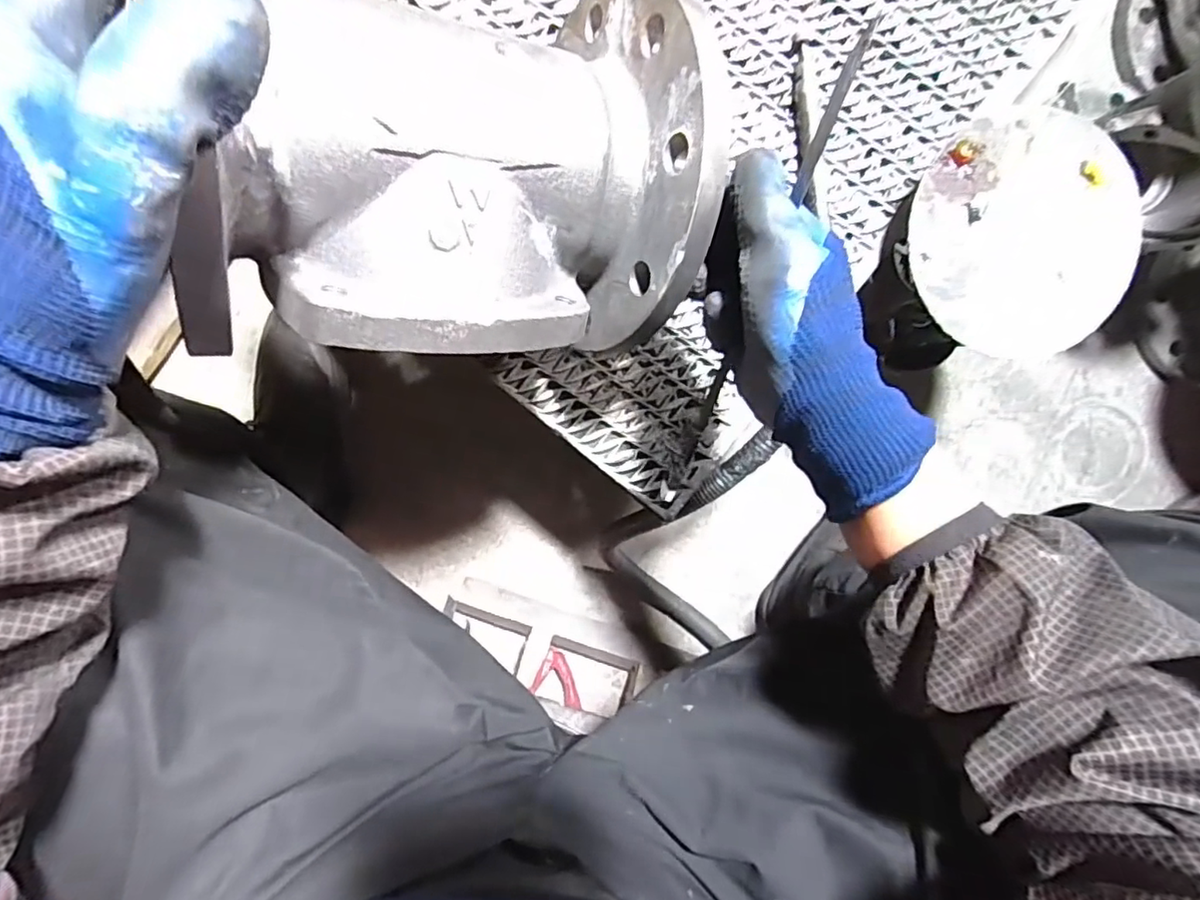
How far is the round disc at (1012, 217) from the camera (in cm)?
42.1
